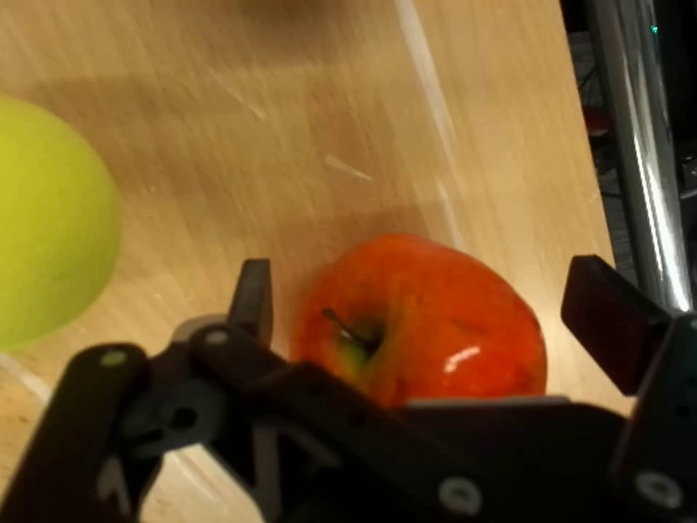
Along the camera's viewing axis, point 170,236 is 183mm out.
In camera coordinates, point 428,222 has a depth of 218mm.
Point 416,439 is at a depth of 76mm.
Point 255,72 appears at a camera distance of 179mm.
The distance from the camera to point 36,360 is 177mm.
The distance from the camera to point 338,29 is 188mm.
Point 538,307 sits 248mm from the camera.
